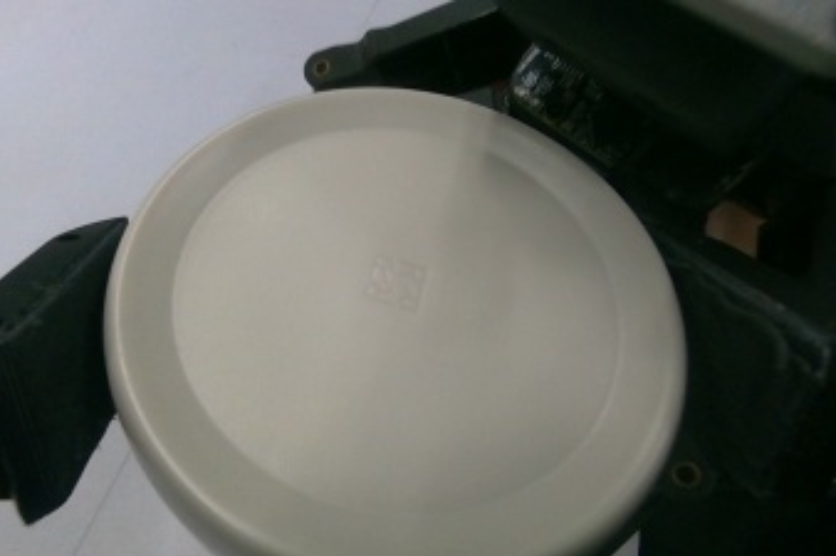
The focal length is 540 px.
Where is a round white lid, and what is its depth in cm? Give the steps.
Pixel: (394, 344)
Edges: (107, 339), (681, 339)
Size in pixels = 681 − 107 = 574 px
Physical size ≈ 7.8 cm
Depth = focal length × physical size / size in pixels = 540 × 7.8 / 574 = 7.3 cm
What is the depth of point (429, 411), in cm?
6.9
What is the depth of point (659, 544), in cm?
20.9
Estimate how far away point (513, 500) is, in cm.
6.3
